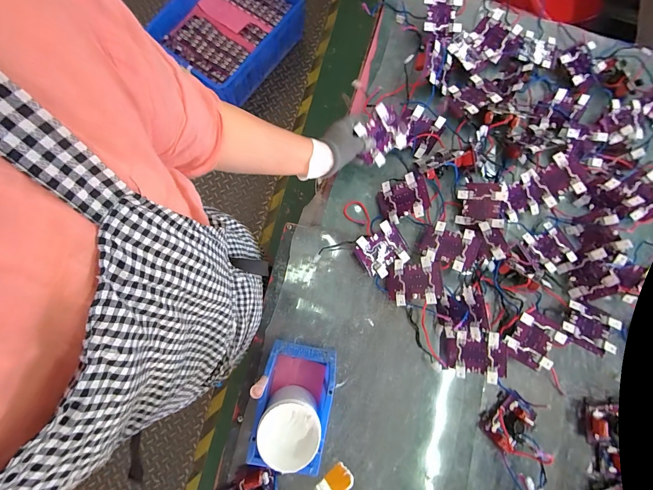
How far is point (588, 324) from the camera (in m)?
0.570
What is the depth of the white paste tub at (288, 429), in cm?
51.2
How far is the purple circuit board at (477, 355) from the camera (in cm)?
56.2
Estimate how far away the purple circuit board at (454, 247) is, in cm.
58.6
